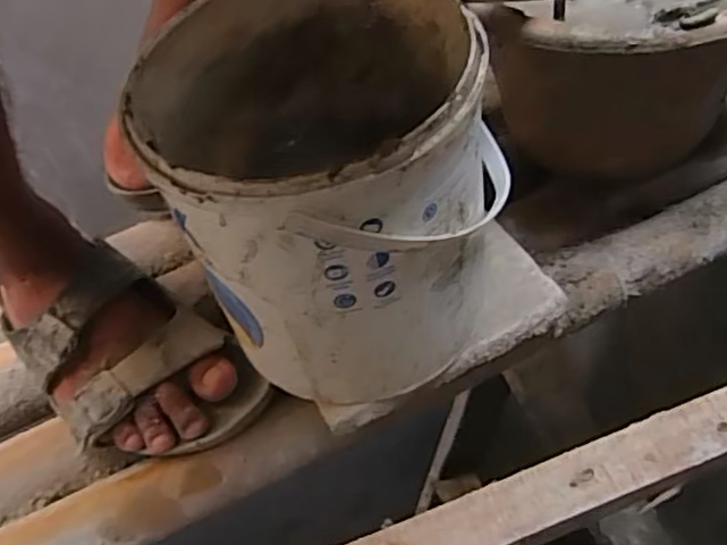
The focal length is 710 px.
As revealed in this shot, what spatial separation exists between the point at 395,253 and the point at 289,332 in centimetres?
8.0

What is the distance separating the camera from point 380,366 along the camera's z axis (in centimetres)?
41.6

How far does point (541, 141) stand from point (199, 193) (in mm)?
328

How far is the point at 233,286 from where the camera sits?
1.225ft

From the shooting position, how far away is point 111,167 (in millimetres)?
569

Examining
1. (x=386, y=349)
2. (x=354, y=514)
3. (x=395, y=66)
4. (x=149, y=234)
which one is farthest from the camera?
(x=354, y=514)

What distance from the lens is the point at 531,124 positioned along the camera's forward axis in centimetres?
55.2

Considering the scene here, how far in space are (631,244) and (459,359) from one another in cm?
16.4

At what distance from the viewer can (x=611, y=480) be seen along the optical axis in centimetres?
43.9

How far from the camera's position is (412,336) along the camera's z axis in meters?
0.404

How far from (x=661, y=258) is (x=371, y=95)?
243mm

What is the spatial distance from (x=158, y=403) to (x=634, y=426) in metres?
0.313

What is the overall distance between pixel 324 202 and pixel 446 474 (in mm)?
1082

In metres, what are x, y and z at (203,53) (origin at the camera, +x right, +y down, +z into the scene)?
(-0.093, -0.127, 0.418)

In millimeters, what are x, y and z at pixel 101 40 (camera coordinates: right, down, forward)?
(-294, -260, 811)

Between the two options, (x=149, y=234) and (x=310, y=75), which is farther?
(x=149, y=234)

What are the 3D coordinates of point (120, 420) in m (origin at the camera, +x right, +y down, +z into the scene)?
(-0.156, 0.096, 0.459)

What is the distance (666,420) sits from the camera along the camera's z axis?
0.461 metres

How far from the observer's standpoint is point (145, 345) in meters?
0.475

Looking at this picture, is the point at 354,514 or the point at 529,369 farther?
the point at 354,514

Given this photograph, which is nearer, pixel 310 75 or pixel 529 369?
pixel 310 75

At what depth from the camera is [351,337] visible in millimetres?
391

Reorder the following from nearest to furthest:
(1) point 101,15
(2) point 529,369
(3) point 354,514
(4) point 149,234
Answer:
1. (4) point 149,234
2. (1) point 101,15
3. (2) point 529,369
4. (3) point 354,514
